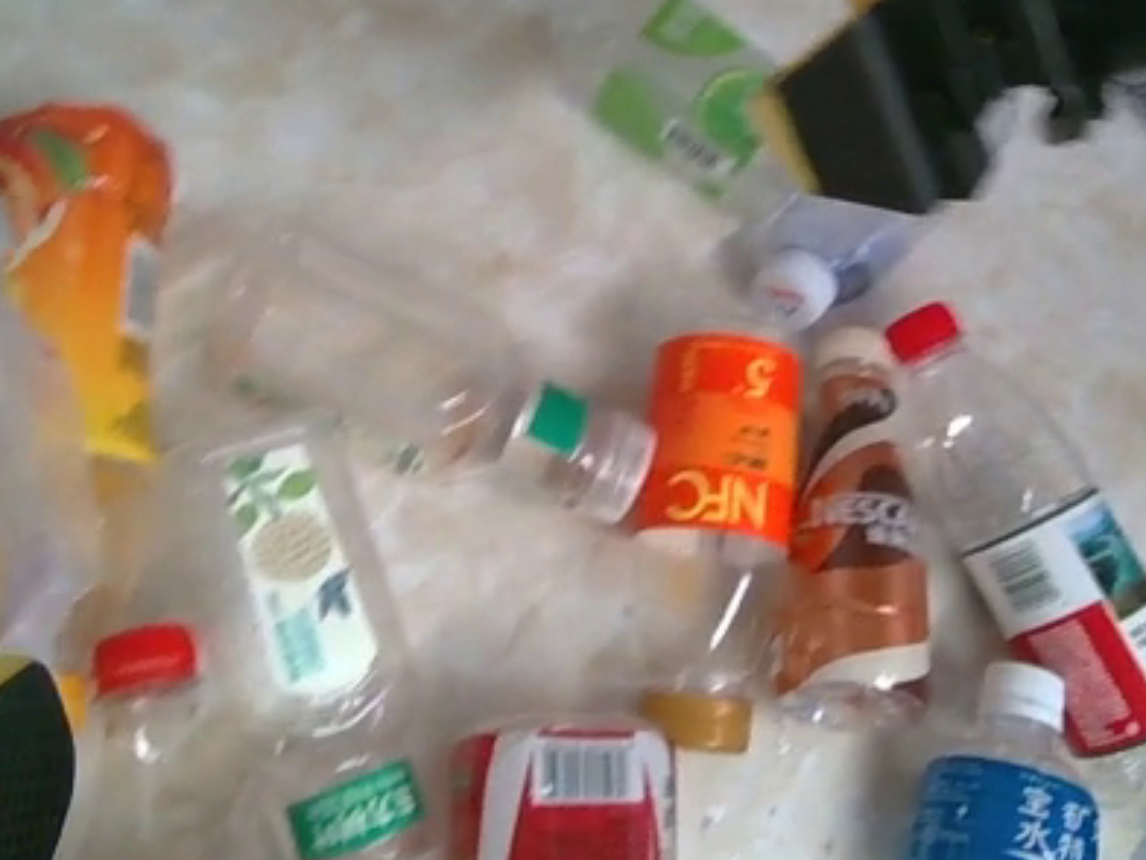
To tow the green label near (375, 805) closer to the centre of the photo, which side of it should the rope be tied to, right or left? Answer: Right
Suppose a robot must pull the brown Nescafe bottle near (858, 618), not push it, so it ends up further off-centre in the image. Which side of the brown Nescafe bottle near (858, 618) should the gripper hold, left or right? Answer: Right
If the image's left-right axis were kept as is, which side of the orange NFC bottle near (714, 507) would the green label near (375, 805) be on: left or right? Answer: Left
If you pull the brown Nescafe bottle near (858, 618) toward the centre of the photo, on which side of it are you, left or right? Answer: Left
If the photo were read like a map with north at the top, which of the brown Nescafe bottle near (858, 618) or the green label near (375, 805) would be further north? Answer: The brown Nescafe bottle
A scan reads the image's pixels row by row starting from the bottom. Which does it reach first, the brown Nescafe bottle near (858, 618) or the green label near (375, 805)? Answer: The green label
